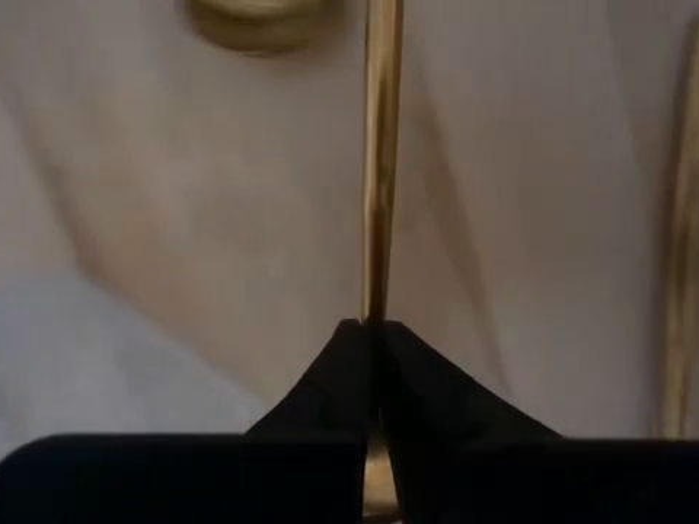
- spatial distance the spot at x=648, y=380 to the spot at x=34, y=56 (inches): 8.8
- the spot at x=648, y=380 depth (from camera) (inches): 5.5
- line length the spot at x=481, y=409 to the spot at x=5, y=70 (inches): 7.5
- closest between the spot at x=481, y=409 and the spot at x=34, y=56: spot at x=481, y=409
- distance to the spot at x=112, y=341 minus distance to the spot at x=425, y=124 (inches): 1.6
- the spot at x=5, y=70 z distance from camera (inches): 6.3
